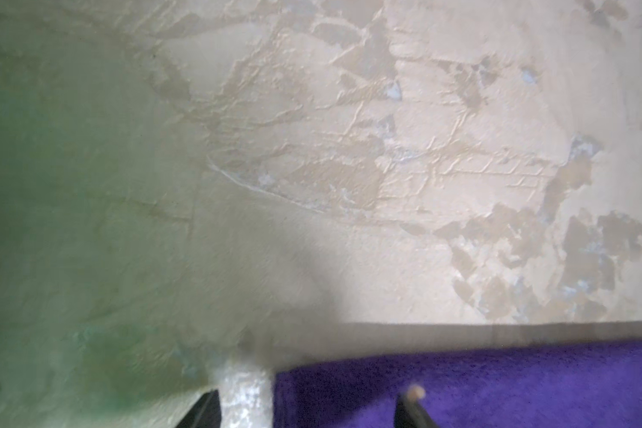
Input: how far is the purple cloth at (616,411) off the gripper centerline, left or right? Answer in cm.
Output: 15.5 cm right
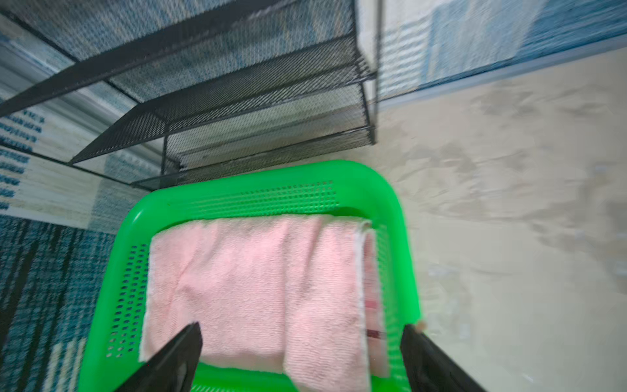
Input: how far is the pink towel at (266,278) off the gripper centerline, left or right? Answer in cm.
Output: 4.4 cm left
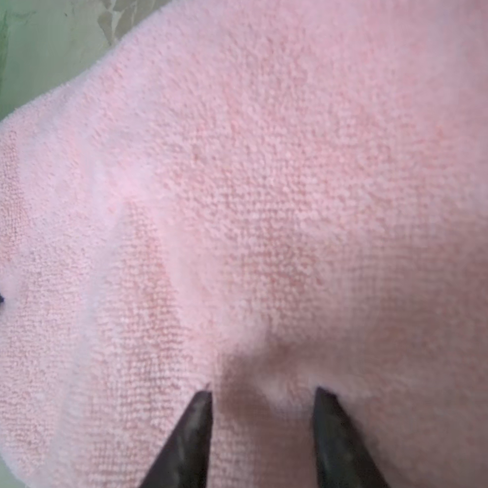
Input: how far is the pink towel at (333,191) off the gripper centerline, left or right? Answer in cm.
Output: 2.0 cm right
